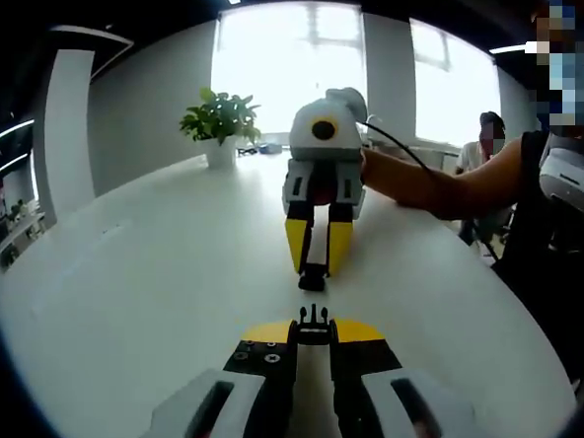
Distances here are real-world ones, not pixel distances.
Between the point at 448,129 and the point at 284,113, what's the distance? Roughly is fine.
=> My estimate is 2.0 m.
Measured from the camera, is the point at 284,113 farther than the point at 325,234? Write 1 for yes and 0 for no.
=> 1
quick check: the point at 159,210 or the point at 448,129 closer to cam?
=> The point at 159,210 is the nearer one.
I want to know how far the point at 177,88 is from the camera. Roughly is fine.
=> Roughly 1.8 m.
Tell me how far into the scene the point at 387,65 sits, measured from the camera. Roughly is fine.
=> It's about 1.7 m away.
